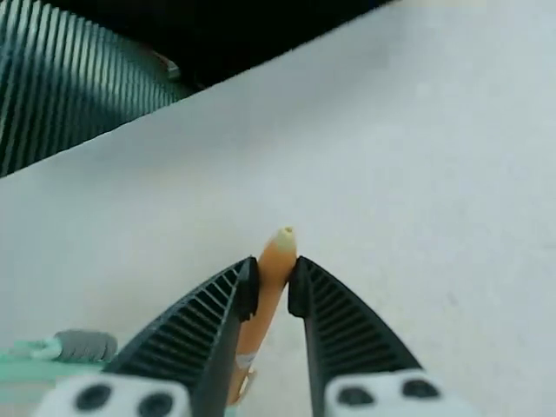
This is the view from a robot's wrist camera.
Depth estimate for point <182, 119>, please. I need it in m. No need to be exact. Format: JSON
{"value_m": 0.45}
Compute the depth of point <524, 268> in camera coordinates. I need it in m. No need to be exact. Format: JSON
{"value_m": 0.27}
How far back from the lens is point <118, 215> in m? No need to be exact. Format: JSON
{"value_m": 0.45}
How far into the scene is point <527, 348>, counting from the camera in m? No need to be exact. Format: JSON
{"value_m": 0.26}
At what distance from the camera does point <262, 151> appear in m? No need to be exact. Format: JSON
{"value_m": 0.39}
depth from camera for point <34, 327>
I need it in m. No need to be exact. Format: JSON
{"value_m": 0.45}
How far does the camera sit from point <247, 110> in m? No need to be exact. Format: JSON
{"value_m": 0.41}
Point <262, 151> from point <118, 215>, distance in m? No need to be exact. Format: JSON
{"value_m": 0.19}
